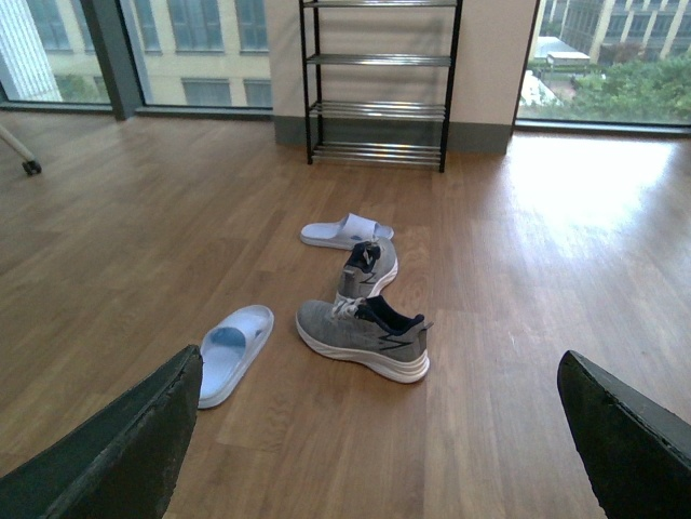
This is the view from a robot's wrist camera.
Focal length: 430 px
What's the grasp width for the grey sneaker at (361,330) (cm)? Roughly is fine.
My estimate is 12 cm.

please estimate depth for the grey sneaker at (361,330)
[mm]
Looks like 746 mm.

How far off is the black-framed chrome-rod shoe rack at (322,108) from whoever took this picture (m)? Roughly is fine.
Roughly 1.66 m.

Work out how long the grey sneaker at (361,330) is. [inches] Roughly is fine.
Roughly 10 in.

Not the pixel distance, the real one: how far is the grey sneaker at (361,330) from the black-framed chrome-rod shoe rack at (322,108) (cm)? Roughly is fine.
I'd say 116 cm.

